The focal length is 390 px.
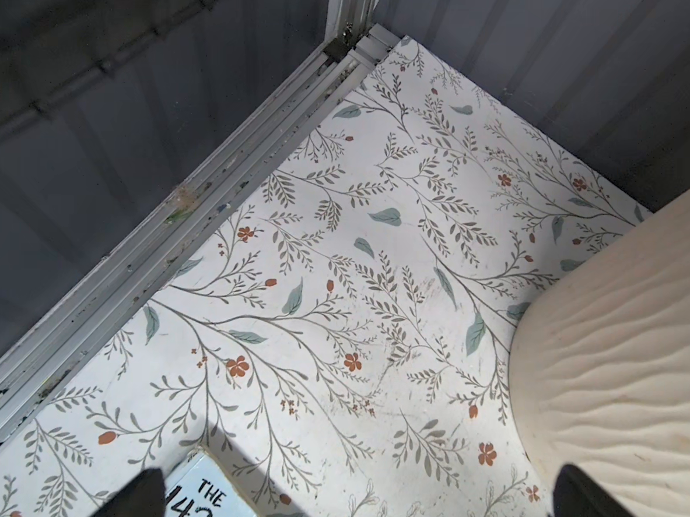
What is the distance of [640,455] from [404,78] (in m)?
0.388

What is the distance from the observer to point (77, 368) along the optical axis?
0.961 ft

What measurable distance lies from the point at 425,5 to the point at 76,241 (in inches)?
16.79

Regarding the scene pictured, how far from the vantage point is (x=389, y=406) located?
31.3 cm

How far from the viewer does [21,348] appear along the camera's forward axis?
0.325 metres

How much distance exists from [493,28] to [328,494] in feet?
1.505

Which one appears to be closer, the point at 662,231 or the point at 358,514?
the point at 662,231

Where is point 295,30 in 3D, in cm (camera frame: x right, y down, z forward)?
(-5.4, -23.5, 43.7)

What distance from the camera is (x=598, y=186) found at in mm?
438

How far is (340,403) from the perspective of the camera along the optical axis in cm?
30.7

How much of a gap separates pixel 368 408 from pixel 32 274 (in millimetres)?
273

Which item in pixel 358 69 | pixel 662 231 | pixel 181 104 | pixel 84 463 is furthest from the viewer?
pixel 358 69

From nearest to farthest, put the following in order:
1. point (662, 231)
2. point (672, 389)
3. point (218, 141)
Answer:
1. point (672, 389)
2. point (662, 231)
3. point (218, 141)

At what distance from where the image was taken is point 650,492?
0.680ft

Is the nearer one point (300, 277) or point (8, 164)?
point (8, 164)

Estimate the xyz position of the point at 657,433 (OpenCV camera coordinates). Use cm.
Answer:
(15.9, 8.3, 19.4)

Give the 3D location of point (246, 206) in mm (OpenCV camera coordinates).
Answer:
(-87, -43, 355)

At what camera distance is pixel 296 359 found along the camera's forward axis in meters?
0.314

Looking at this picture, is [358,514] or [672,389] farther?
[358,514]

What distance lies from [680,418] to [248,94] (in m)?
0.429

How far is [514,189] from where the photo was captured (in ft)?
1.364

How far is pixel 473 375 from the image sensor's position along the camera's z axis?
333 millimetres

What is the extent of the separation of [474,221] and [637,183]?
0.228 metres
